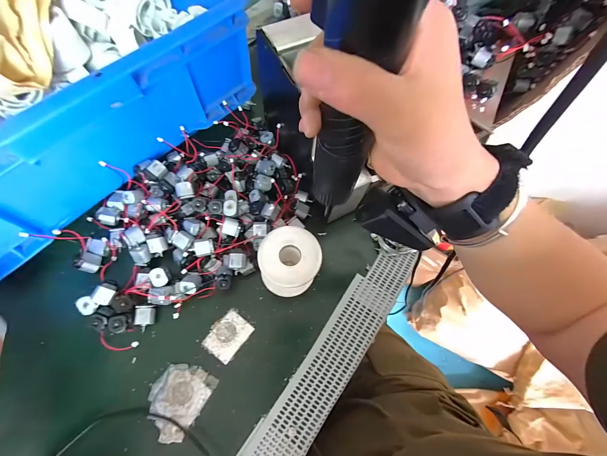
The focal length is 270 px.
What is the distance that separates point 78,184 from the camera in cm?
29.4

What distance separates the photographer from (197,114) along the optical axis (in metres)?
0.339

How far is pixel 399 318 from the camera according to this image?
103.6 centimetres

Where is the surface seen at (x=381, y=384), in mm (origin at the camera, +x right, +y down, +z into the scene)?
(114, 228, 400)

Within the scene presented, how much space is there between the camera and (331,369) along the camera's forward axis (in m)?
0.299

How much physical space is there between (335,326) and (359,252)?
0.311 ft

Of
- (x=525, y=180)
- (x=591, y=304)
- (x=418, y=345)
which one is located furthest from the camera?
(x=525, y=180)

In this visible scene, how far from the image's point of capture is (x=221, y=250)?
31.9 cm

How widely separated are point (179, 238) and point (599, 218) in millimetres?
1330

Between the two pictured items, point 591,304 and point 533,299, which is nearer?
point 591,304

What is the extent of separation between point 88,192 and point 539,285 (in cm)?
44.9

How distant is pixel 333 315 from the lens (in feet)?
1.057

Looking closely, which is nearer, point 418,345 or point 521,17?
point 521,17

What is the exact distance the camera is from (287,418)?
0.915 ft

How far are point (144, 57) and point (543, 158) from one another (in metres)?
1.370

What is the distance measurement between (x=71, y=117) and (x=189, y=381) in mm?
267

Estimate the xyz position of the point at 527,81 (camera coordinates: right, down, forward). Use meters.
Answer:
(0.273, -0.179, 0.335)

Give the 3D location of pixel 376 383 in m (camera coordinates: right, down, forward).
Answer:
(0.108, 0.228, 0.402)

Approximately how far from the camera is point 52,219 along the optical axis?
292 millimetres

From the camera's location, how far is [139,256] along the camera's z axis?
11.94 inches

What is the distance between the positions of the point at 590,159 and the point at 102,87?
1302mm

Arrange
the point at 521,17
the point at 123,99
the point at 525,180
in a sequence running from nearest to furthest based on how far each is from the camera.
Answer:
the point at 123,99, the point at 521,17, the point at 525,180

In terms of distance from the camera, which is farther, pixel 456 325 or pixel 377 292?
pixel 456 325
